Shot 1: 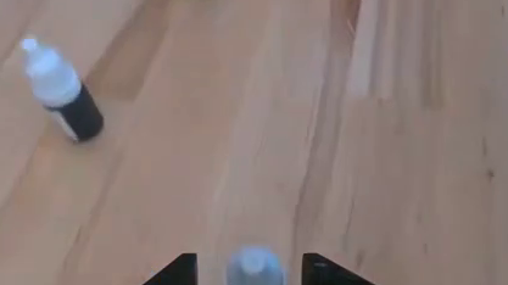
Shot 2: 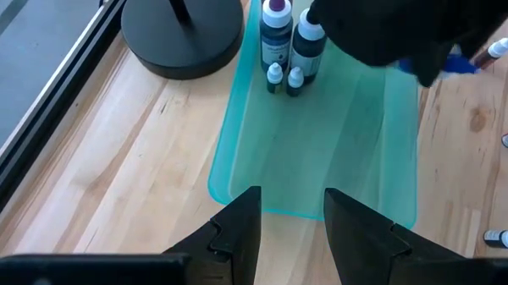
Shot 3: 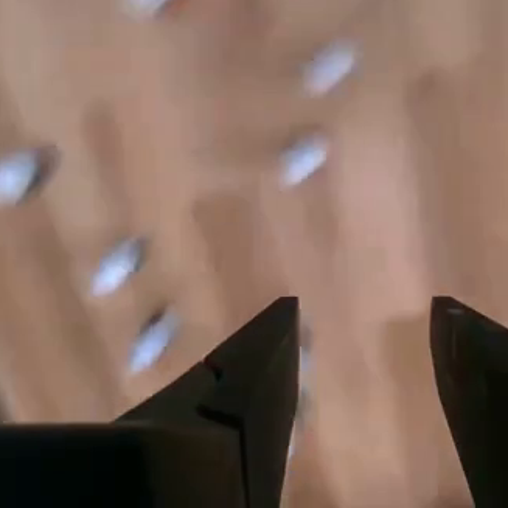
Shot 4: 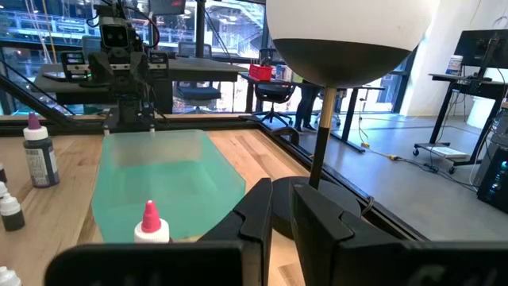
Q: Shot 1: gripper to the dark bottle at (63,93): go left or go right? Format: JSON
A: {"result": "left"}
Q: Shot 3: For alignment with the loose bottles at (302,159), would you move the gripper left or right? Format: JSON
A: {"result": "left"}
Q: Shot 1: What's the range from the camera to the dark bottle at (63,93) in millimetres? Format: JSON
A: {"result_mm": 154}
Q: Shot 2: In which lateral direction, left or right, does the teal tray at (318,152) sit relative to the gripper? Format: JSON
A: {"result": "right"}
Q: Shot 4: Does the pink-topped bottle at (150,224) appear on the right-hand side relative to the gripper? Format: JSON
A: {"result": false}
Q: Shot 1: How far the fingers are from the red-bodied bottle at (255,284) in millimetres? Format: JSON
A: {"result_mm": 4}
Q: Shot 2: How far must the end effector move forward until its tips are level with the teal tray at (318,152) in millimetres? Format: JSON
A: {"result_mm": 207}
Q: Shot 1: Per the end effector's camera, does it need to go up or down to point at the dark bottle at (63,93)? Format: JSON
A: {"result": "up"}
